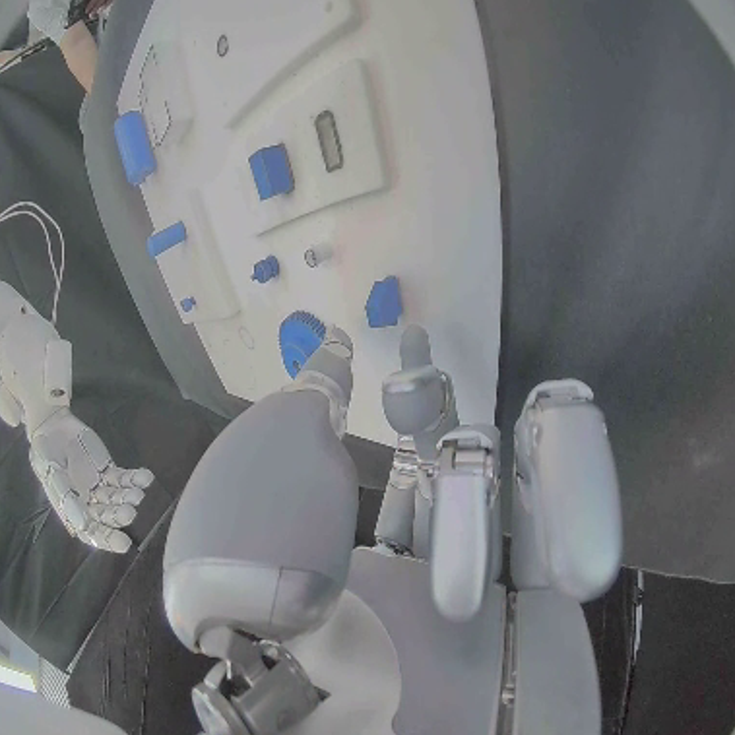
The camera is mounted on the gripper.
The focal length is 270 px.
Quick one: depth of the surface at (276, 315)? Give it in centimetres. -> 22.6 cm
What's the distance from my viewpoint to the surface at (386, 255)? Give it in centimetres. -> 14.5 cm
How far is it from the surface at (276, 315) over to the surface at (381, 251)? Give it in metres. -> 0.120 m
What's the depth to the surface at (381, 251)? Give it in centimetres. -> 14.5 cm
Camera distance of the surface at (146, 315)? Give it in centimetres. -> 48.4 cm
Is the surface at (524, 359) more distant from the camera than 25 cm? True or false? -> False
